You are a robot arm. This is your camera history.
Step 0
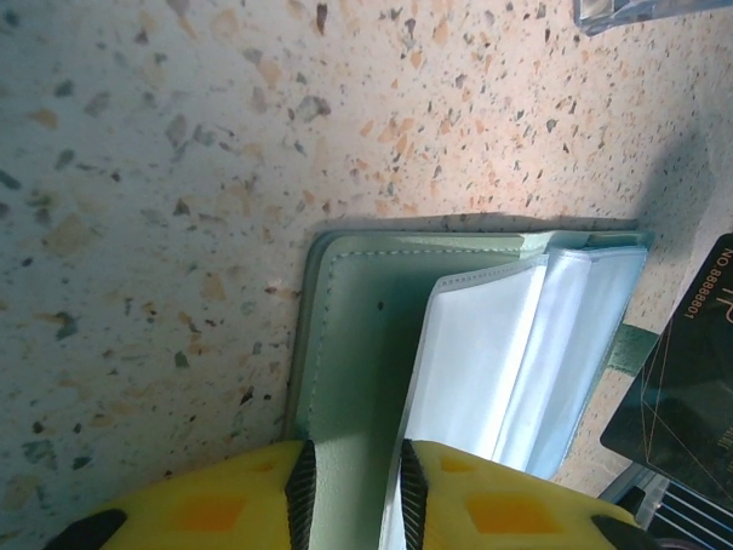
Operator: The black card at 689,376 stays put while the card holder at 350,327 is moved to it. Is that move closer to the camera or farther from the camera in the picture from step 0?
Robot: farther
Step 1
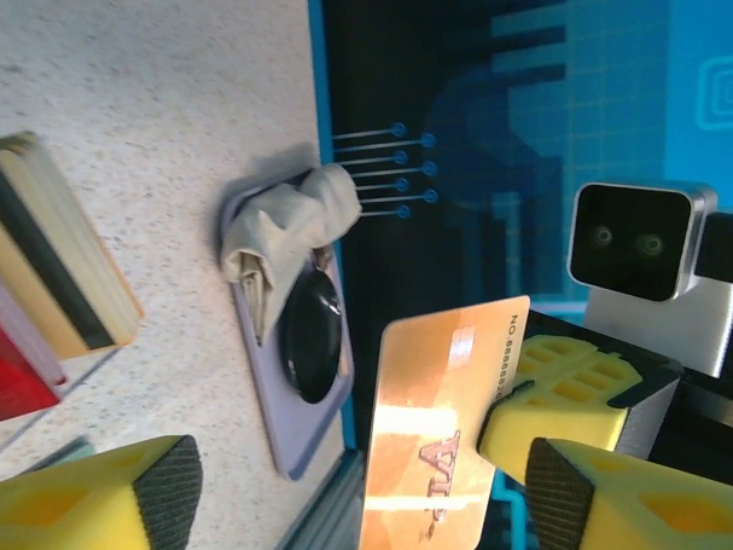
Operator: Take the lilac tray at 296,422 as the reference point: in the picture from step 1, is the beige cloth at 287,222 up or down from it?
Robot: up
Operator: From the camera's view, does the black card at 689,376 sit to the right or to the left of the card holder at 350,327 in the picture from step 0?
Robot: right
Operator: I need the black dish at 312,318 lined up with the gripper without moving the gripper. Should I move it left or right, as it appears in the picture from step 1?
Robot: right
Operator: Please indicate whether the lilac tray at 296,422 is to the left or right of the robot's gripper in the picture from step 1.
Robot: left
